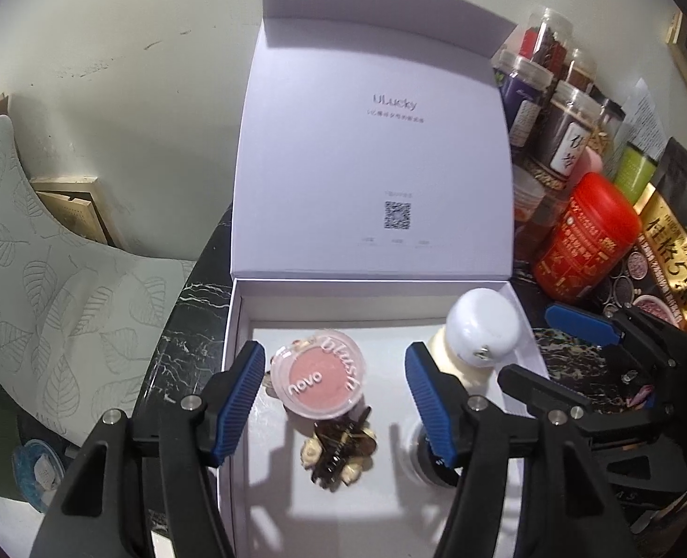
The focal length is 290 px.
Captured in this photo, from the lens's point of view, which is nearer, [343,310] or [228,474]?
[228,474]

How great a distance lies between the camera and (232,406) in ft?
0.260

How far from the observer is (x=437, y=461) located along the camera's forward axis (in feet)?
0.494

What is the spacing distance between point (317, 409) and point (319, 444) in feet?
0.100

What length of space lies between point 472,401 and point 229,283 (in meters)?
0.229

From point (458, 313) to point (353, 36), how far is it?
232 mm

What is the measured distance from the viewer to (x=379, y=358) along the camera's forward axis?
0.224 m

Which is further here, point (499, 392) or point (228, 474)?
point (499, 392)

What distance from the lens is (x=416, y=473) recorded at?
170 millimetres

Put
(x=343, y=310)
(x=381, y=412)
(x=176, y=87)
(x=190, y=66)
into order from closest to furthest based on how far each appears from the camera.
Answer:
(x=381, y=412) → (x=343, y=310) → (x=190, y=66) → (x=176, y=87)

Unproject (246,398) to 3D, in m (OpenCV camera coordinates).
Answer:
(-0.034, 0.043, 0.092)

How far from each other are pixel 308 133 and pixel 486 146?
0.148 meters

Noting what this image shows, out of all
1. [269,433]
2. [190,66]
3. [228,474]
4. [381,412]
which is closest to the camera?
[228,474]

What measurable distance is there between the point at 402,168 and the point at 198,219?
19.07 inches

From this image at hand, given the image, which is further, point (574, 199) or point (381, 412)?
point (574, 199)

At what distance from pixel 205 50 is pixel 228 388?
17.19 inches

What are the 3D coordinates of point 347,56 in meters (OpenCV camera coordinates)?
(0.005, -0.177, 0.179)

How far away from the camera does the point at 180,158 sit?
1.387 ft

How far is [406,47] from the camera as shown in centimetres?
18.5

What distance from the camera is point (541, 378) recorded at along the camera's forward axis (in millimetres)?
109

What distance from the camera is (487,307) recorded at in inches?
6.35

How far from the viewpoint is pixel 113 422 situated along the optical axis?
0.057 meters

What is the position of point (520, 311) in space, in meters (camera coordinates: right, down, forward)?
(0.148, 0.028, 0.207)
